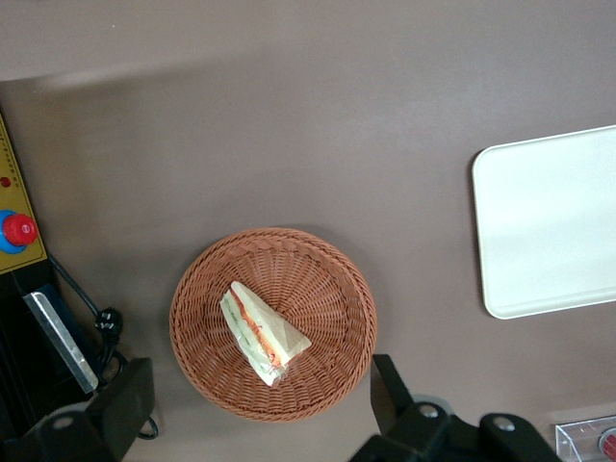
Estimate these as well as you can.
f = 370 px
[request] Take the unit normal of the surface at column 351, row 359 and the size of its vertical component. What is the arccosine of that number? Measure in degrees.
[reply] 56
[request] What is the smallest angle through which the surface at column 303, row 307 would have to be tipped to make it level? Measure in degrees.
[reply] 4
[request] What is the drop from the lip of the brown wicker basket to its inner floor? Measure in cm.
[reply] 4.2
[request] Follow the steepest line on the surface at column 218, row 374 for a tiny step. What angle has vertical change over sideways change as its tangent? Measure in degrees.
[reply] 55
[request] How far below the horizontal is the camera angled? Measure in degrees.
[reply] 80
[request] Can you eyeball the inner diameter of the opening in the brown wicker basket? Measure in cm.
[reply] 27.5
